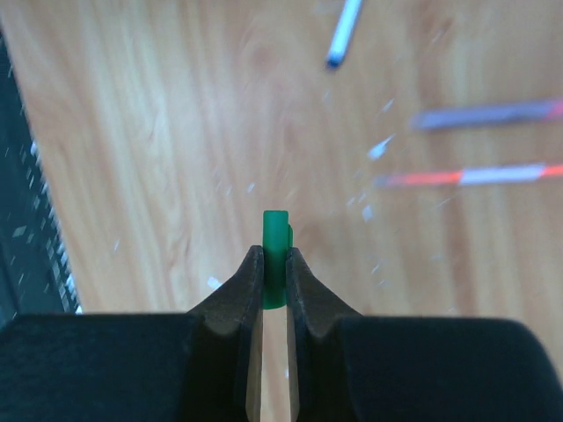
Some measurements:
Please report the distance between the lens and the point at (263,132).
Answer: 0.224 metres.
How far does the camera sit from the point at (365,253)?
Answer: 0.230 metres.
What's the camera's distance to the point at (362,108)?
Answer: 0.219 metres.
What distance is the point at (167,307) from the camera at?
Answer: 0.241 metres.
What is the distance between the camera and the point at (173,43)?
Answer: 0.220 metres.
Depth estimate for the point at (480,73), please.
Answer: 0.213 metres.
